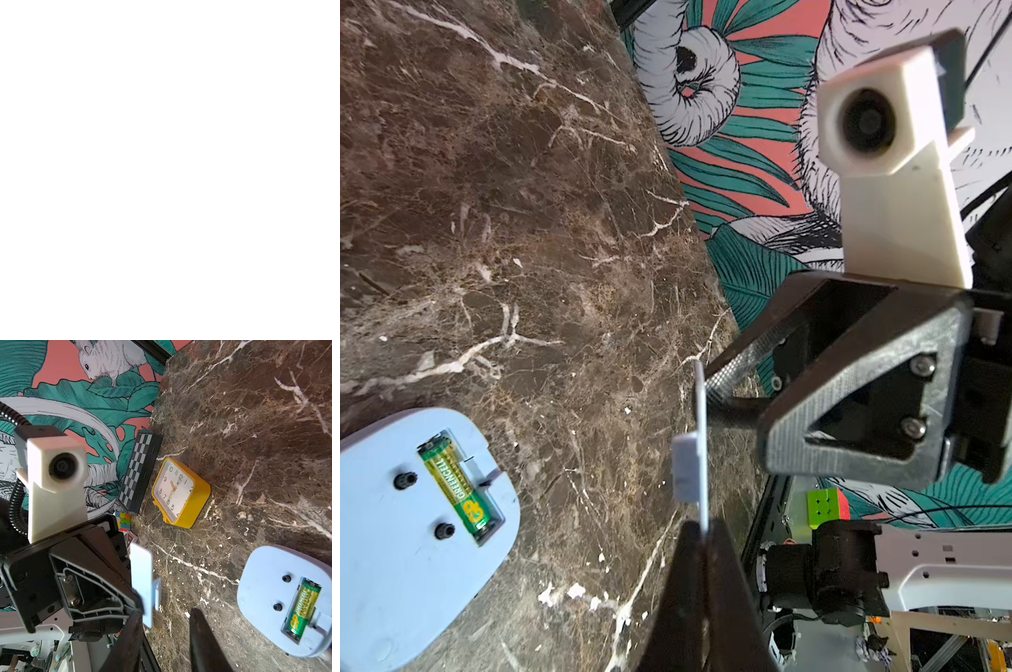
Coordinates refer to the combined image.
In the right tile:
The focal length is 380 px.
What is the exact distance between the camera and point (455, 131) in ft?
0.99

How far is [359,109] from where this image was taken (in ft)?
0.82

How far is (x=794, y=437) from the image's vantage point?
0.10 m

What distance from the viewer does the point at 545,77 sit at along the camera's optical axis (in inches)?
15.92

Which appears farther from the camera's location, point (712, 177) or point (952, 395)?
point (712, 177)

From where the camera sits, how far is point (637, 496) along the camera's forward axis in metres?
0.35

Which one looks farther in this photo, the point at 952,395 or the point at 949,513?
the point at 949,513

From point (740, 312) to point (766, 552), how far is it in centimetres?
38.4

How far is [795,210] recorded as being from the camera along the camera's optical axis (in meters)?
0.61

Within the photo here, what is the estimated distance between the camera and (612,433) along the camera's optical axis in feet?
1.14

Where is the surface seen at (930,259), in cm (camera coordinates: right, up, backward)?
(9.3, 2.6, -13.0)

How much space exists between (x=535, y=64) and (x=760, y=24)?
1.197ft

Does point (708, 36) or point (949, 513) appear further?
point (949, 513)

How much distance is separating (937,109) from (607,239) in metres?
0.34

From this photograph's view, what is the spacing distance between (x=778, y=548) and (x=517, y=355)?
1.249 feet

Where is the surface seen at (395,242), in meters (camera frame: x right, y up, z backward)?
(-0.172, 0.054, -0.246)

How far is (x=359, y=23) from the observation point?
264mm
